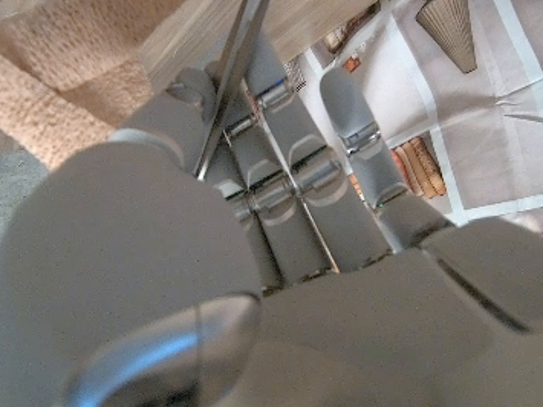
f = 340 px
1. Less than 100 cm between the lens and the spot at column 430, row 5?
Yes.
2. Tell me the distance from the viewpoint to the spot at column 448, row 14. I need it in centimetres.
51.4 cm.
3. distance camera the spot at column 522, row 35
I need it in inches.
18.1 in.
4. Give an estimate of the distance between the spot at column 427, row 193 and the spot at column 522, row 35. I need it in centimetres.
25.1 cm.
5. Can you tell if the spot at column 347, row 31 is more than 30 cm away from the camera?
Yes.
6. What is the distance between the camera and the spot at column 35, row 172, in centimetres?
73.3 cm.
